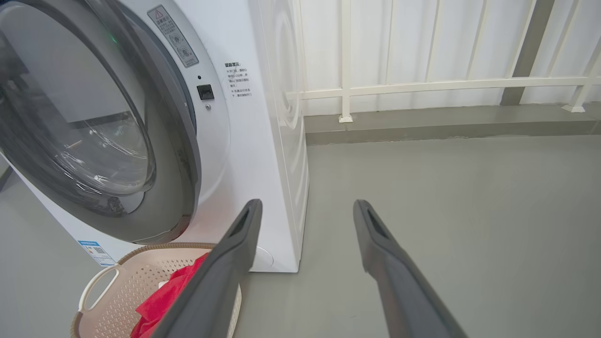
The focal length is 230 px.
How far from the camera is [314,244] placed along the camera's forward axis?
706 mm

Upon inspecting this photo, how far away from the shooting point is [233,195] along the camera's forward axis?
46.1 centimetres

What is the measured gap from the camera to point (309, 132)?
125.2 cm

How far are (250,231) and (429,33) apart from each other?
1433 mm

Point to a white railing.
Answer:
(422, 87)

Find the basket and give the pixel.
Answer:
(108,281)

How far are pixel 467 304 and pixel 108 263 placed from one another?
0.968 metres

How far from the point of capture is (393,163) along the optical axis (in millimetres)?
1058

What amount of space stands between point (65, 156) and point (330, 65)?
1.172 metres

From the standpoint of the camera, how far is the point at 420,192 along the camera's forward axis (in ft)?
2.836

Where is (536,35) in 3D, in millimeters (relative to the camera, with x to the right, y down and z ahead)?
(1141, -742, 1026)

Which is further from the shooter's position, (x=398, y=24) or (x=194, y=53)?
(x=398, y=24)

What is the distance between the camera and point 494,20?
103.3 centimetres

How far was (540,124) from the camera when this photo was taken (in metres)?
1.081

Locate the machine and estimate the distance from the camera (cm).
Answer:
(249, 155), 40.5 cm

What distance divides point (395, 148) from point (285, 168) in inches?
35.69

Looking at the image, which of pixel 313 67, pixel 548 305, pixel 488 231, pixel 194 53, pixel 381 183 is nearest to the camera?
pixel 194 53

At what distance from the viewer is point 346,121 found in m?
1.305

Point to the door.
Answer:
[173,155]

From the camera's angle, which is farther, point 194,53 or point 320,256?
point 320,256

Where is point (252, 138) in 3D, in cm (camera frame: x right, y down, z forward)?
(-8.1, -8.4, 38.6)
